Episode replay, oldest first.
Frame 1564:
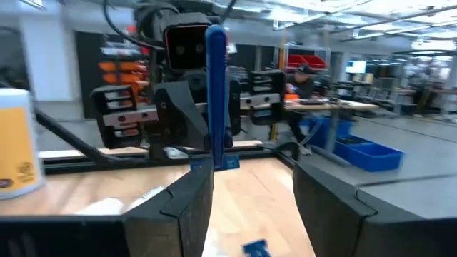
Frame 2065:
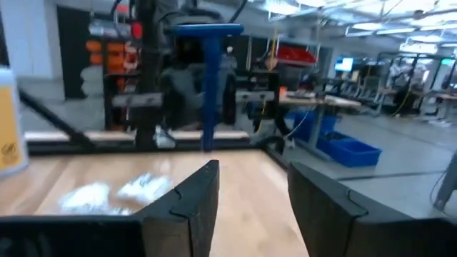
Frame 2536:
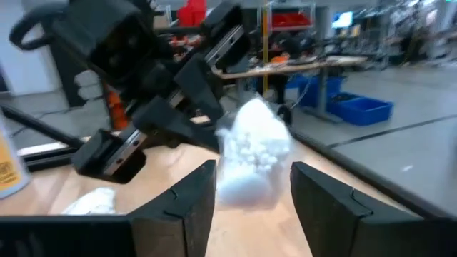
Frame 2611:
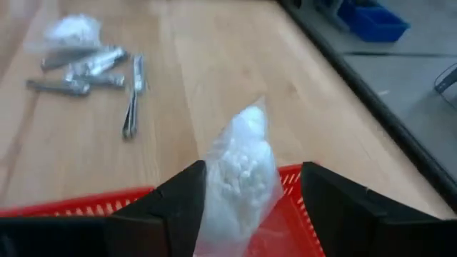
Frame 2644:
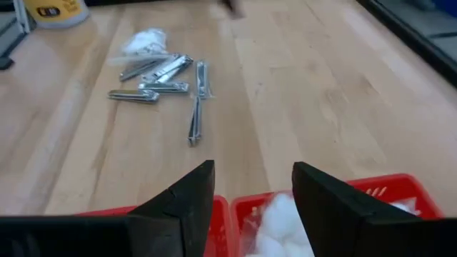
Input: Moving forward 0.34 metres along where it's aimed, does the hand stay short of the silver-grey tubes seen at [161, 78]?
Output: nope
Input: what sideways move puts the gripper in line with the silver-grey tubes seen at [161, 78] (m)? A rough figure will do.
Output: Probably 0.12 metres left.
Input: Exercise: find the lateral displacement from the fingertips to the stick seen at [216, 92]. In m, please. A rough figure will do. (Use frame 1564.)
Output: About 0.02 metres left, I think.
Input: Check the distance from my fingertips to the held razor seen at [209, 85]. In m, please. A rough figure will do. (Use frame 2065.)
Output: About 0.08 metres.
